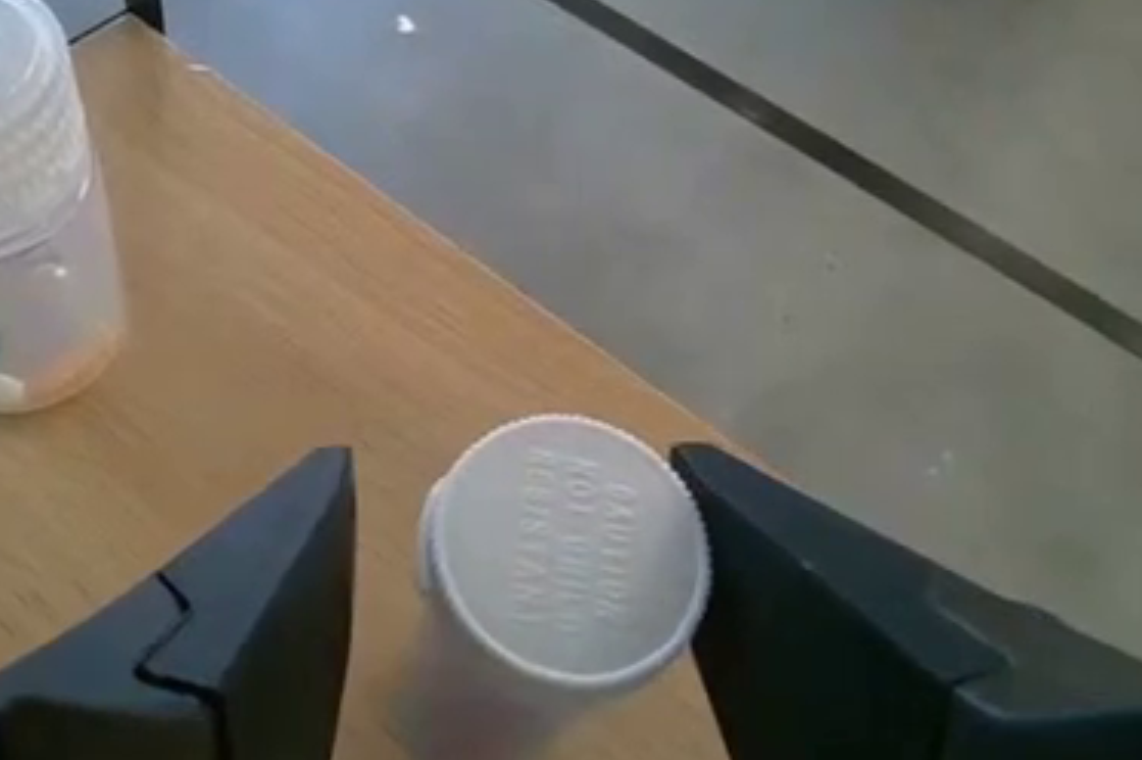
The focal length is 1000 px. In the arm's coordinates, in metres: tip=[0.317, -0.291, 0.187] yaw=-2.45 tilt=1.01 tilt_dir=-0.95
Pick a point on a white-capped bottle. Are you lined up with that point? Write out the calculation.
White-capped bottle: pixel (564, 556)
Spot straight below the gripper: (529, 480)
Error right in the picture ≈ 0.000 m
Error up in the picture ≈ -0.014 m
Picture right, in the arm's axes = (cos(yaw), sin(yaw)) = (cos(-2.45), sin(-2.45)) = (-0.770, -0.638)
Picture up, in the arm's axes = (-sin(yaw), cos(yaw)) = (0.638, -0.770)
Move = error right × picture right + error up × picture up = 0.000 × (-0.770, -0.638) + (-0.014) × (0.638, -0.770) = (-0.009, 0.011) m
Goal = tip + move = (0.317, -0.291) + (-0.009, 0.011) = (0.308, -0.280) m
Length of the move = √((-0.009)² + 0.011²) = 0.014 m
Lined up (within 0.02 m)? 0.014 < 0.02, so yes
